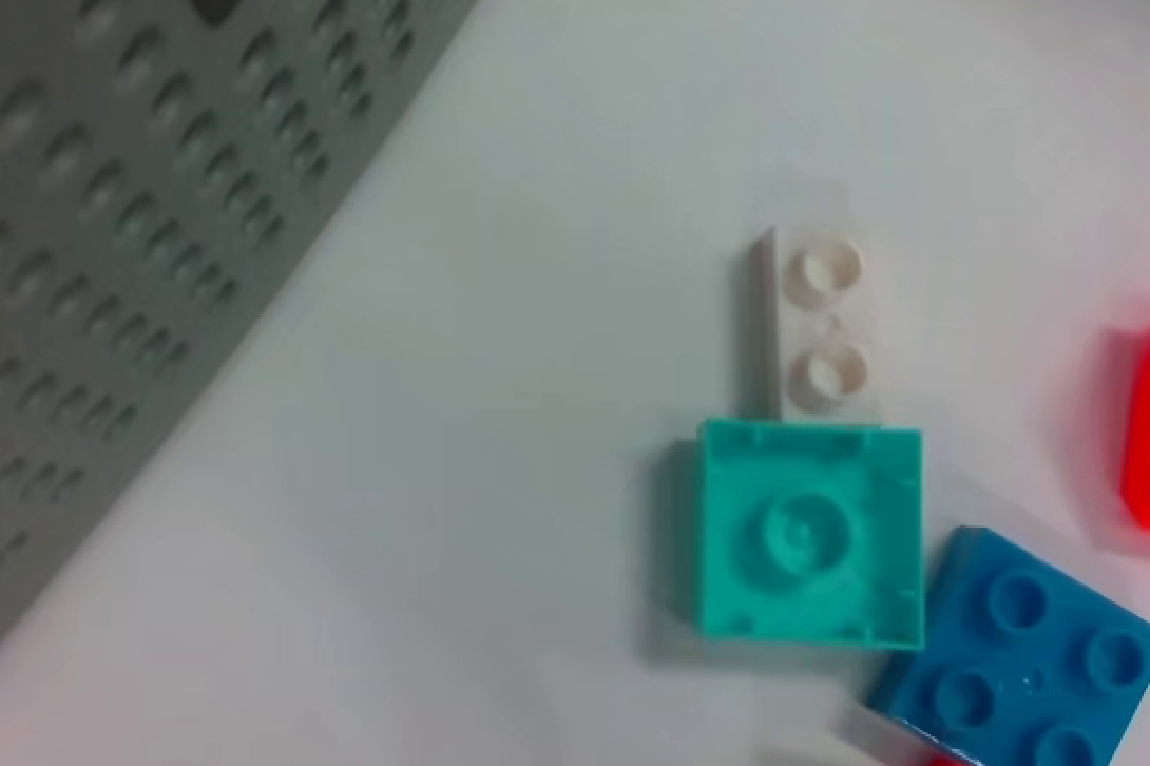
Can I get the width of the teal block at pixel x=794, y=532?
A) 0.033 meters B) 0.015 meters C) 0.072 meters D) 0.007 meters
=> A)
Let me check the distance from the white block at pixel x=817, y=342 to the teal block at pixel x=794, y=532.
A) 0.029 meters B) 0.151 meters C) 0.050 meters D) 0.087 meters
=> A)
